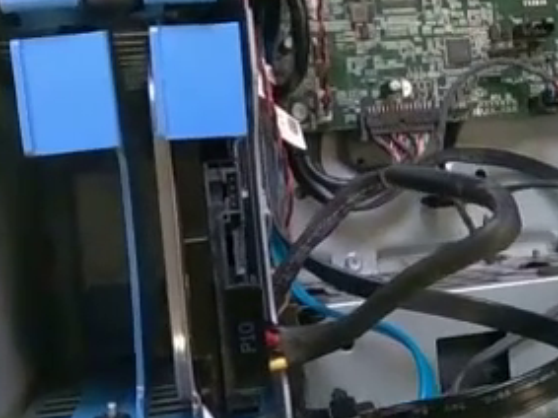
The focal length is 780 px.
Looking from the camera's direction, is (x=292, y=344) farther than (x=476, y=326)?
No

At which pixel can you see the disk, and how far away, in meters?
(231, 243), 0.181 meters

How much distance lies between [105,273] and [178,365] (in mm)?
145

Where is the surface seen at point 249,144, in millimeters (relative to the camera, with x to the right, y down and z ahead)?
(-7, -15, 185)

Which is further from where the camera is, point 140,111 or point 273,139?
point 273,139

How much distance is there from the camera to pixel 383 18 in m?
0.330

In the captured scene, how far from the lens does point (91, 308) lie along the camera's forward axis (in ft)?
1.045

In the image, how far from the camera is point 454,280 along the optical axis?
0.890ft

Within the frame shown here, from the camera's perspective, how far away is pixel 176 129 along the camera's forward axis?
0.575 feet

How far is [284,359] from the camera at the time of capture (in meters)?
0.176

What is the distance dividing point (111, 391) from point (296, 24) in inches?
5.11

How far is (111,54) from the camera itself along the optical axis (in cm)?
17.8

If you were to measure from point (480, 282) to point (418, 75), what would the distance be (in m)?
0.106

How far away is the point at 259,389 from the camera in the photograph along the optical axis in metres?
0.178

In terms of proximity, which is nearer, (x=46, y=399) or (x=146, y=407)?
(x=146, y=407)

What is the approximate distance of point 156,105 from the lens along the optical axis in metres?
0.175

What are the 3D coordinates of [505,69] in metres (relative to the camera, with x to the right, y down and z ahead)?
(0.099, -0.061, 0.339)

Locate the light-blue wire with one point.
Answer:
[411,349]

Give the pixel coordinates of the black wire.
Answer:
(499, 219)

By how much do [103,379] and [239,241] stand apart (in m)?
0.112
